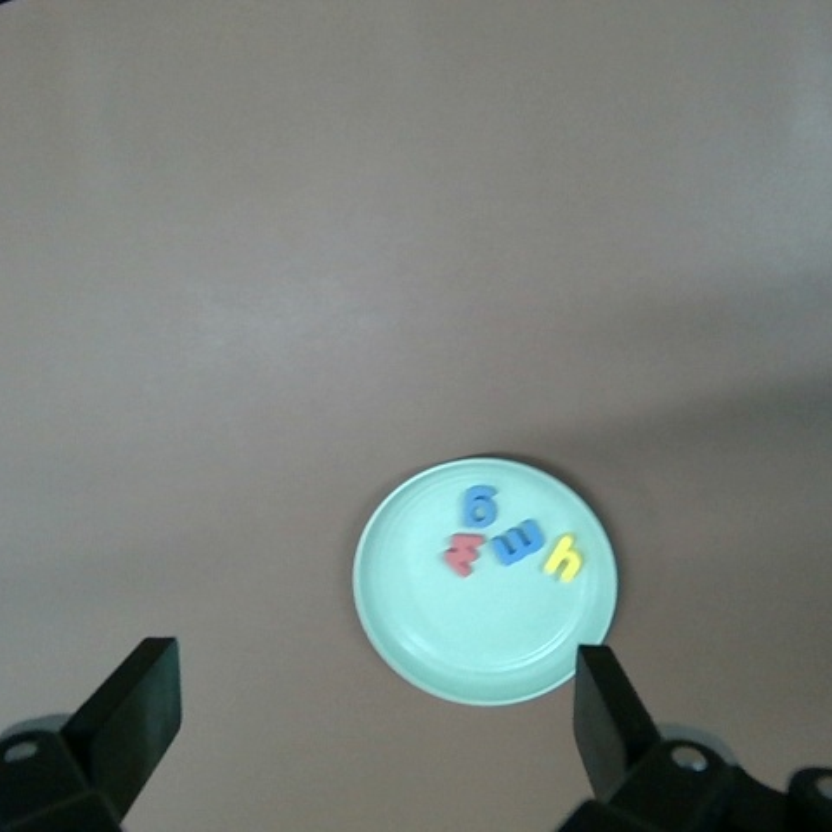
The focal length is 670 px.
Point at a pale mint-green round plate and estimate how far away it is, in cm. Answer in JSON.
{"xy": [491, 637], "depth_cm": 54.4}
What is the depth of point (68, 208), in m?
0.535
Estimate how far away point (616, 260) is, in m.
0.493
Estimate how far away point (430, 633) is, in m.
0.549
